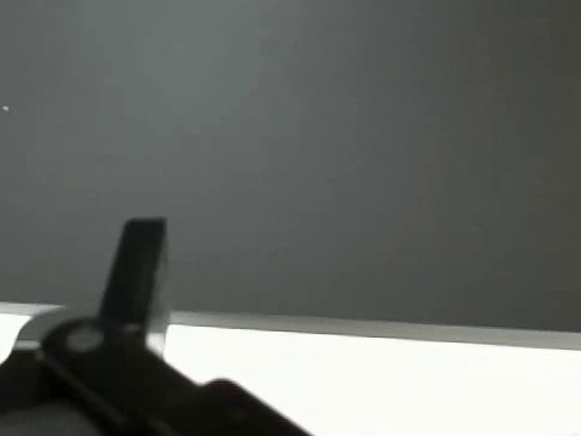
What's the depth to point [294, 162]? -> 474 mm
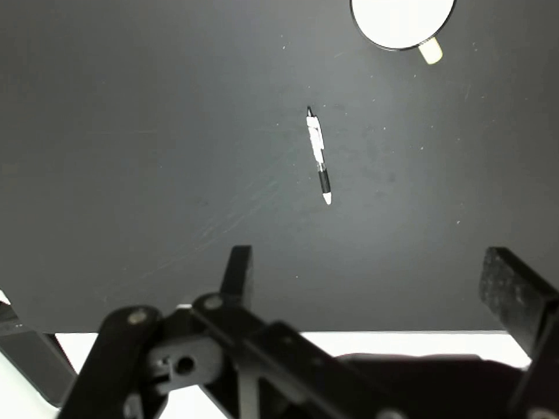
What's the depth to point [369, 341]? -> 758 mm
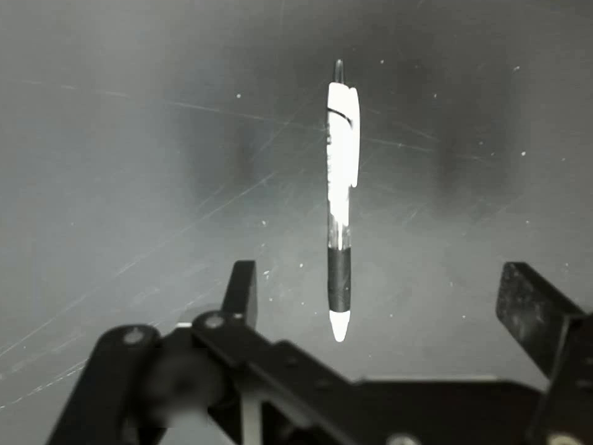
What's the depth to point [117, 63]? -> 198 mm
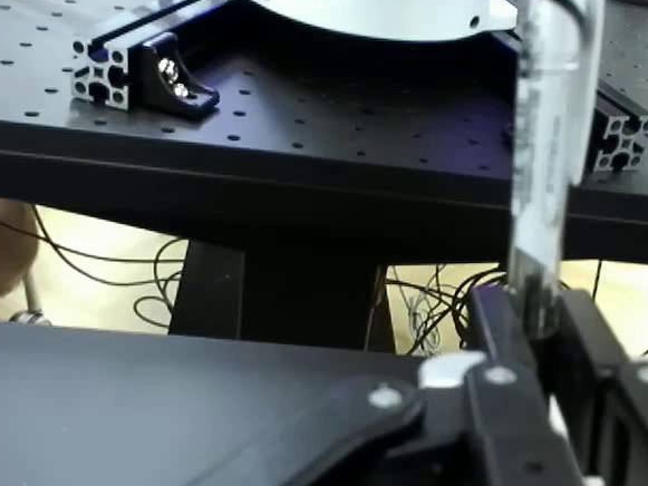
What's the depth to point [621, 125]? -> 394 mm
